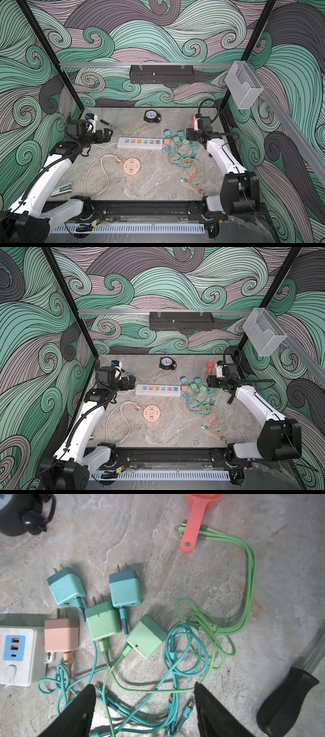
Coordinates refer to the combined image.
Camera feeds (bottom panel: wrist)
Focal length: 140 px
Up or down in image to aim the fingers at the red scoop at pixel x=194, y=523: up
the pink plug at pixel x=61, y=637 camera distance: 19.6cm
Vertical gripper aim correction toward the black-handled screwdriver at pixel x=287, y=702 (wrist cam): down
